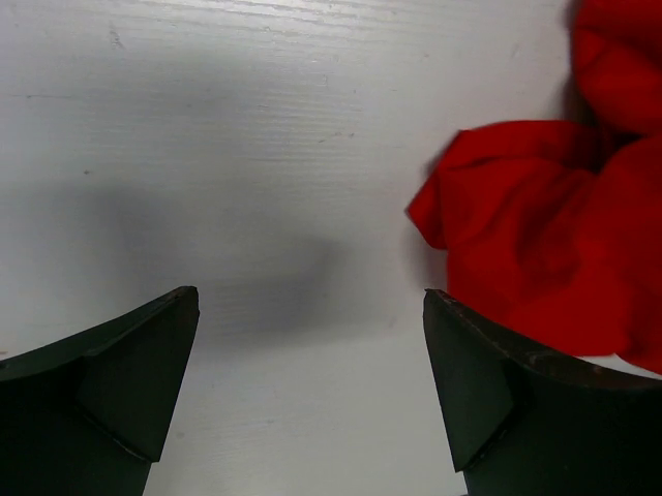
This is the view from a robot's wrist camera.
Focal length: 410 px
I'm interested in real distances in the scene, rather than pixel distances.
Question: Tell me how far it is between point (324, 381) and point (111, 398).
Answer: 6.8 in

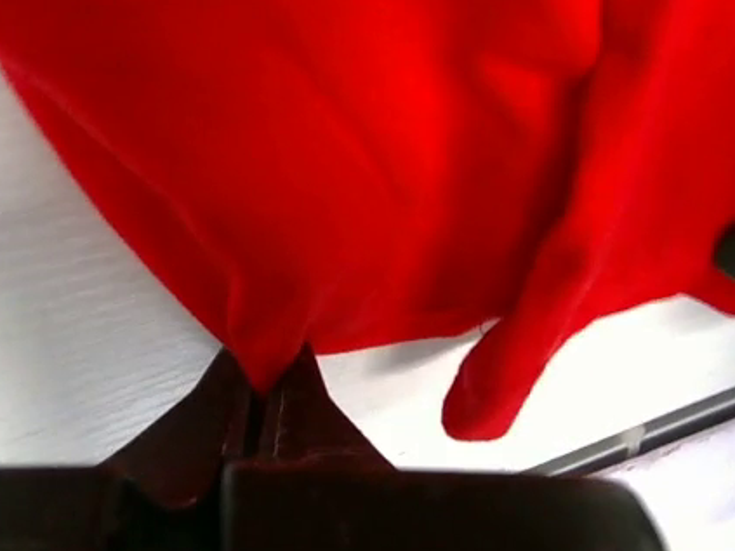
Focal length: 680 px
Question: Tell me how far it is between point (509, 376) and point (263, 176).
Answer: 2.7 in

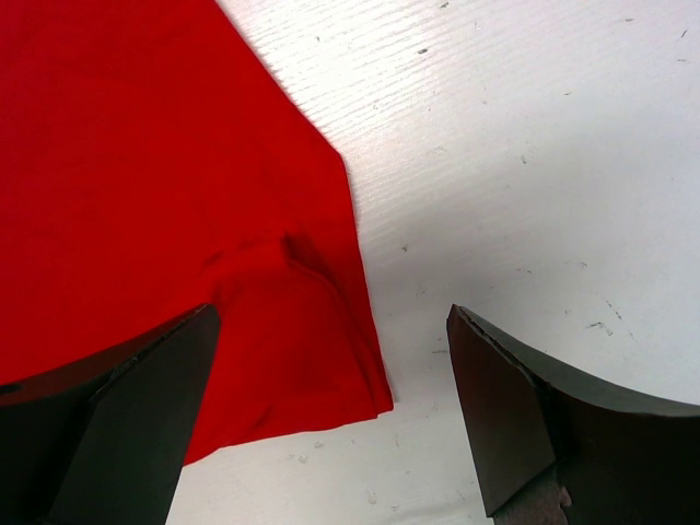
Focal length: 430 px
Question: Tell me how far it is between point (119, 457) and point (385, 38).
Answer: 7.9 in

